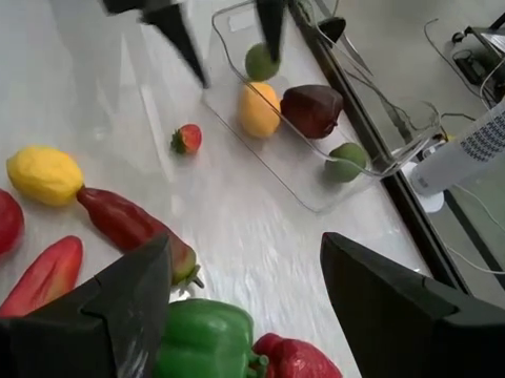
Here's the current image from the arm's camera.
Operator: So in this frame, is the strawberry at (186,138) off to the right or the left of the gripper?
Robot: Left.
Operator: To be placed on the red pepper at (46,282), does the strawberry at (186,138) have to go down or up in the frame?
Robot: Down.
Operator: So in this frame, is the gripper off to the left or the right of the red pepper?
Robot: Right.
